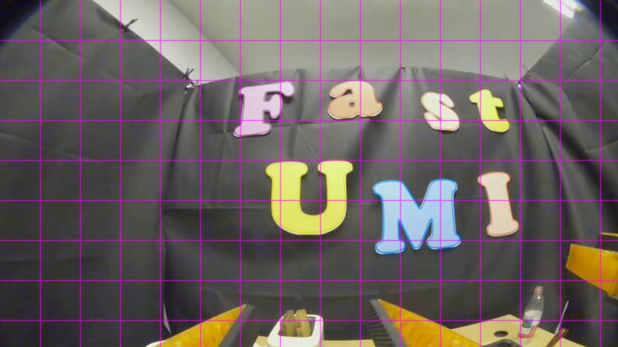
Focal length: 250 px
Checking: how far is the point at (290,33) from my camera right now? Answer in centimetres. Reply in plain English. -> 238.5cm from the camera.
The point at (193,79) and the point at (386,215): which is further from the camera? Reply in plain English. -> It's the point at (193,79).
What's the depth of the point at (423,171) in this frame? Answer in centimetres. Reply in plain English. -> The depth is 93.8cm.
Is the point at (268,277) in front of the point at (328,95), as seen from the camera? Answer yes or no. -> yes
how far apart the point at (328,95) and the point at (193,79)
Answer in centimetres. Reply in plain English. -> 100.5cm or so.
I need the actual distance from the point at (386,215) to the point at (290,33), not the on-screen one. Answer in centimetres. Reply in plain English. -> Roughly 256.8cm.
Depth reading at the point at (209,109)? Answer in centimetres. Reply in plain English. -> The point at (209,109) sits about 129.4cm away.
